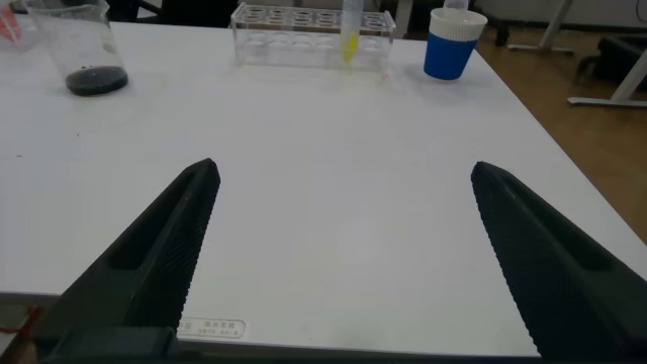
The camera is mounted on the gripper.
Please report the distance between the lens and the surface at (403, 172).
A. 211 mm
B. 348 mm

B

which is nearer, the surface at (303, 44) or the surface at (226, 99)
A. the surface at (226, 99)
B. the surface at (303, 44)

A

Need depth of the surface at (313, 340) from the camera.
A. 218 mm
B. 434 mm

A

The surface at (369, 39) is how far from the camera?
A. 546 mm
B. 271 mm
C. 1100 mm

A

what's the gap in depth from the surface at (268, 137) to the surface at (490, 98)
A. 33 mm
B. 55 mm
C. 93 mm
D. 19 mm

C

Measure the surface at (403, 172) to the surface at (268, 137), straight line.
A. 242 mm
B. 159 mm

B

